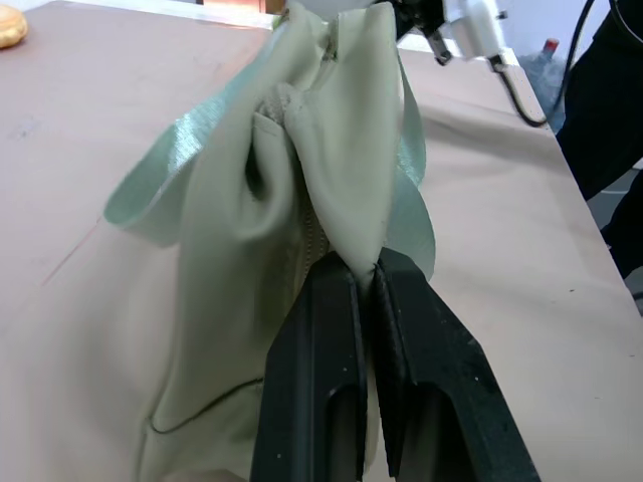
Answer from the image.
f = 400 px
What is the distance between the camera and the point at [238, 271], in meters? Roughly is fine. Approximately 0.09m.
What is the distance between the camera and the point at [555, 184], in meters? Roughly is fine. Approximately 0.38m.
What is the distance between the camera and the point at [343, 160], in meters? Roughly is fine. Approximately 0.09m.
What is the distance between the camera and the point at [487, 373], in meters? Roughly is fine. Approximately 0.06m.
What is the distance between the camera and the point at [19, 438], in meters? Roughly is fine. Approximately 0.17m.
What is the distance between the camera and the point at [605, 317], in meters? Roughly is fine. Approximately 0.27m.
